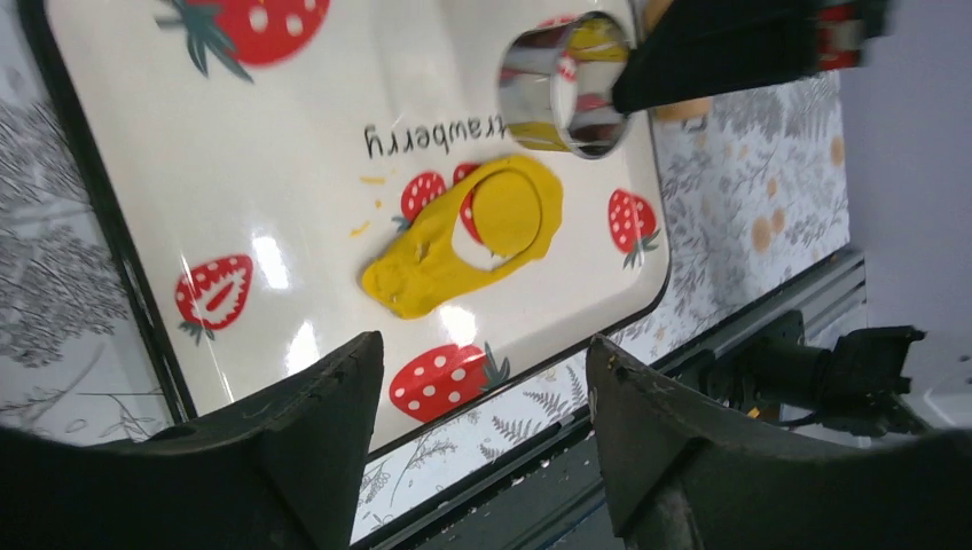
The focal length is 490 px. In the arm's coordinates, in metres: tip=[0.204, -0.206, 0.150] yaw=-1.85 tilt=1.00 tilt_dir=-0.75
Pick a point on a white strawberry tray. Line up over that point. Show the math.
White strawberry tray: pixel (272, 120)
Spot straight below the gripper: (333, 310)
Offset right in the picture ≈ -0.031 m
Offset up in the picture ≈ 0.094 m
Picture right, in the arm's axes = (cos(yaw), sin(yaw)) = (cos(-1.85), sin(-1.85)) = (-0.276, -0.961)
Picture up, in the arm's axes = (-sin(yaw), cos(yaw)) = (0.961, -0.276)
Move = offset right × picture right + offset up × picture up = -0.031 × (-0.276, -0.961) + 0.094 × (0.961, -0.276) = (0.099, 0.004) m
Target = tip + move = (0.204, -0.206) + (0.099, 0.004) = (0.303, -0.202) m
Distance to move = √(0.099² + 0.004²) = 0.099 m
Already lined up (within 0.02 m)? 0.099 ≥ 0.02, so no
